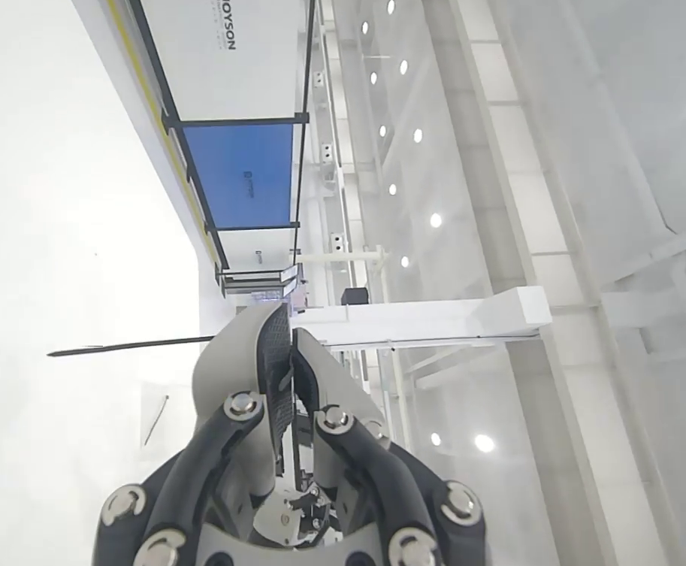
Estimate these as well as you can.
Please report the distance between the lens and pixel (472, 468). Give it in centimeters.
402.2
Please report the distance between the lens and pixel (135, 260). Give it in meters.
0.404
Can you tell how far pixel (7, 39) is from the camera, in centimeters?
21.4
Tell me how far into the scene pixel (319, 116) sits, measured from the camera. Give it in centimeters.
619.5
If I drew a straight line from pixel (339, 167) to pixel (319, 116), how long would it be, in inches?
37.8
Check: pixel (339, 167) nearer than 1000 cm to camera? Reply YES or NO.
YES
